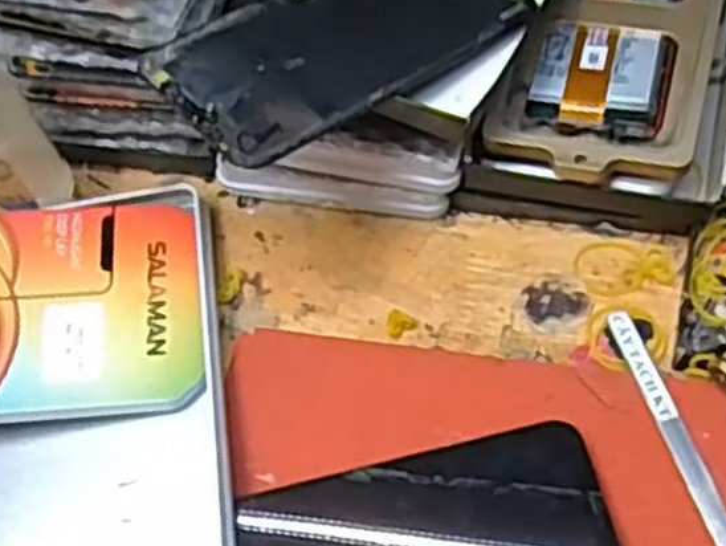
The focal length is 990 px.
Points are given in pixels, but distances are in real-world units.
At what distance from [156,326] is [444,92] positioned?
5.51 inches

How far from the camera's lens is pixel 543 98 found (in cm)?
39.9

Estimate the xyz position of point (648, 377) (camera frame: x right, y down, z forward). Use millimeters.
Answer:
(107, 39, 363)

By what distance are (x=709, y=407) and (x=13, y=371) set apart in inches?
10.10

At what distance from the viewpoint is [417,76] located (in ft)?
1.199

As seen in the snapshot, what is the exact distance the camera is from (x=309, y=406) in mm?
372

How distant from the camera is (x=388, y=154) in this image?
39.0 cm

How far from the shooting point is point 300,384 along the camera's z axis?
0.379 m

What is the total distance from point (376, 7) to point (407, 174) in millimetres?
62

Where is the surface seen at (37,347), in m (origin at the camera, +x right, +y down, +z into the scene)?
(-0.121, 0.029, 0.374)

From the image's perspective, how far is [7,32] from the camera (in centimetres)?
39.8

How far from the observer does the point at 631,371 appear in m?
0.368

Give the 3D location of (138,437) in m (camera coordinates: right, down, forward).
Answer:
(-0.083, 0.062, 0.367)

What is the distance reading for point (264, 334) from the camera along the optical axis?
1.288ft

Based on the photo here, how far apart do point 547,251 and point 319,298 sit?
0.095 metres

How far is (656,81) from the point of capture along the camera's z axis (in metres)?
0.394
